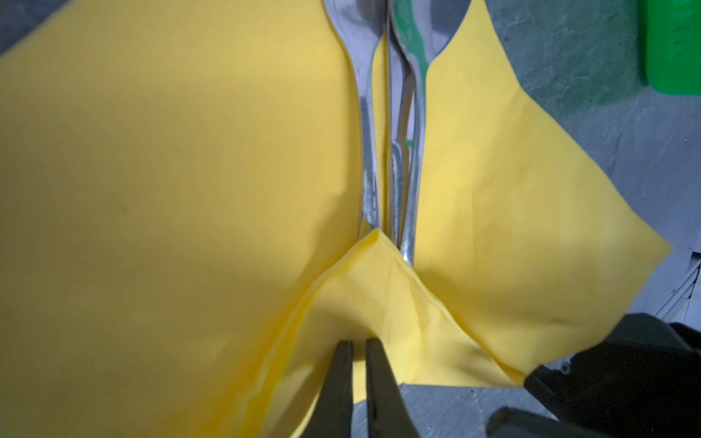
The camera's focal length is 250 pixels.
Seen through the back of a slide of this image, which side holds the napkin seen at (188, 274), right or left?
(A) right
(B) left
A
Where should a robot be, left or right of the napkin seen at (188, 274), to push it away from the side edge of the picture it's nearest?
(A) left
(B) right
A
